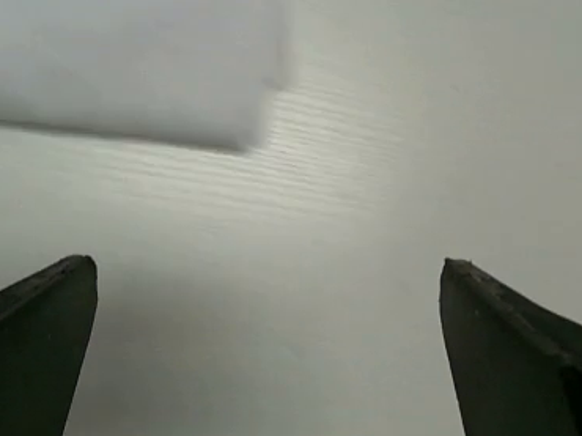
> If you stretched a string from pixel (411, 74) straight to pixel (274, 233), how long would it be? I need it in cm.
The distance from pixel (411, 74) to pixel (274, 233) is 10.7 cm.
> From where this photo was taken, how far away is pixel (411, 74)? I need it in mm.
Looking through the camera, pixel (411, 74) is about 312 mm away.
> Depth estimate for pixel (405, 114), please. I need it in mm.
In camera coordinates, pixel (405, 114) has a depth of 313 mm.
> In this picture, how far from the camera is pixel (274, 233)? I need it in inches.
The z-distance from the camera to pixel (274, 233) is 11.9 in.
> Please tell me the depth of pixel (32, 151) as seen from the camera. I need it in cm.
Along the camera's viewing axis, pixel (32, 151) is 27.5 cm out.
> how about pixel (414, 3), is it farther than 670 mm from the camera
no
